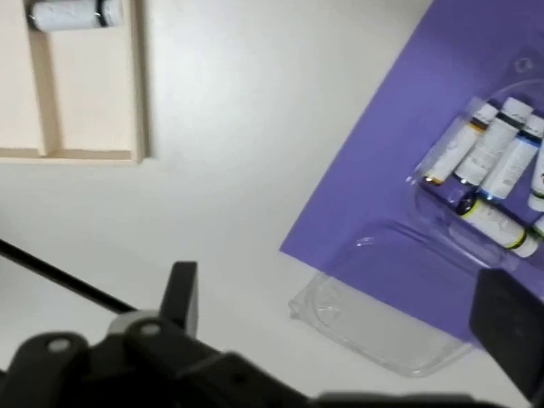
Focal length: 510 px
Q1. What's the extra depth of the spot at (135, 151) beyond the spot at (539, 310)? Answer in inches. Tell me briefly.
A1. Something like 13.2 in.

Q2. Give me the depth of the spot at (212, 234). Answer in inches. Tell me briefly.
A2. That's 20.7 in.

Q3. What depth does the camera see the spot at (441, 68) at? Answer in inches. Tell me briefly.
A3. I'd say 17.7 in.

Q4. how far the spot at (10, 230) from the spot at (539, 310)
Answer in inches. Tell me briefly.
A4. Estimated: 21.0 in.

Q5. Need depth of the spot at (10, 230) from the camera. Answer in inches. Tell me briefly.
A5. 21.1 in or so.

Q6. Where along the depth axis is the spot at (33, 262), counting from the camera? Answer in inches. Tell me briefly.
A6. That's 22.0 in.

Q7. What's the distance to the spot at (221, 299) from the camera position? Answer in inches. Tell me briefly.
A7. I'd estimate 21.9 in.

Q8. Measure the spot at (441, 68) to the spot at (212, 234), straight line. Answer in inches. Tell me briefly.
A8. That's roughly 10.3 in.

